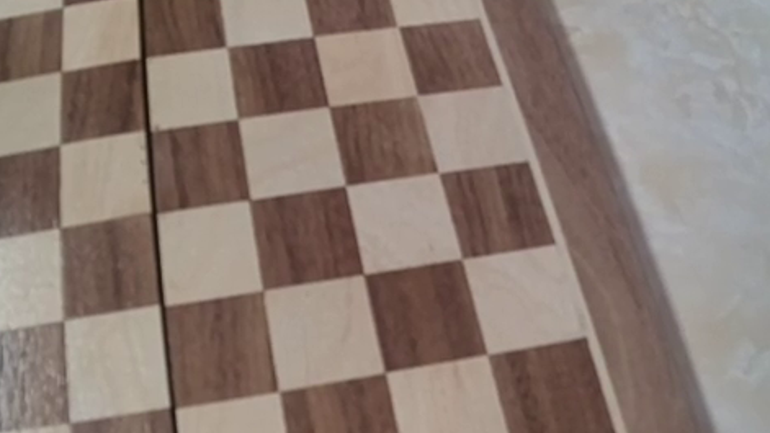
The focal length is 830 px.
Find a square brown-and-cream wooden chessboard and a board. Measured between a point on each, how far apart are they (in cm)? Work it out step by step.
Square brown-and-cream wooden chessboard: pixel (306, 321), depth ≈ 23.5 cm
Board: pixel (429, 363), depth ≈ 23.1 cm
Gap across the image ≈ 3.6 cm
Depth gap = 23.5 - 23.1 = 0.4 cm
Distance = √(gap across the image² + depth gap²) = √(3.6² + 0.4²) = 3.6 cm
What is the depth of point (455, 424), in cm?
22.4
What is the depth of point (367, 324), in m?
0.236
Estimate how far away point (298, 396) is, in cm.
22.5
